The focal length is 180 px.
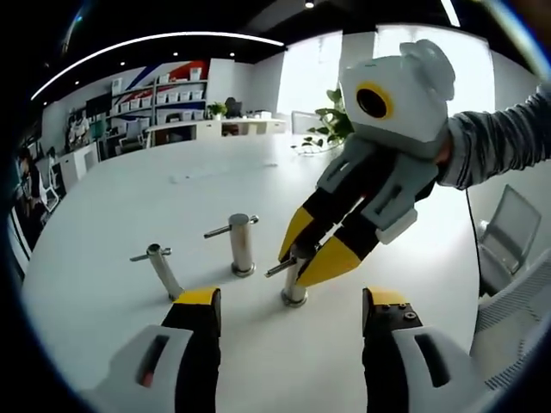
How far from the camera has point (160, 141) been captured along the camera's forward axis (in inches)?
139.74

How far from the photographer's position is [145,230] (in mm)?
216

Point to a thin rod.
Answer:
[281, 268]

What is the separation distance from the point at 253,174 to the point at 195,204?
189 millimetres

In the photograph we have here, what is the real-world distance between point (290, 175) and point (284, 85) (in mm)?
4187

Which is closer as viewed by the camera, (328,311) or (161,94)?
(328,311)

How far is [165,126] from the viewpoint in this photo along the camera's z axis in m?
2.248

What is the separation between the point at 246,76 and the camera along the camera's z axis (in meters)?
4.321

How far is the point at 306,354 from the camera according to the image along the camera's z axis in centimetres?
11.6

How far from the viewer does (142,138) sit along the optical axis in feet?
9.884

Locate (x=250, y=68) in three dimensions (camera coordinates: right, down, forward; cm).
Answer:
(-111.7, -436.6, 426.1)

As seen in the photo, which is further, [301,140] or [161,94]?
[161,94]

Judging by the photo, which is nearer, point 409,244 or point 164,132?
point 409,244

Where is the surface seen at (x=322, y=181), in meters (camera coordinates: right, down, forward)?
(0.029, -0.025, 0.150)

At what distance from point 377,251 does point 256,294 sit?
0.177 meters

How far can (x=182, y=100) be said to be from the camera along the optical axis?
3.550 meters

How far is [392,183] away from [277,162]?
0.483m

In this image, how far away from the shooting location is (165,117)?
352.8cm
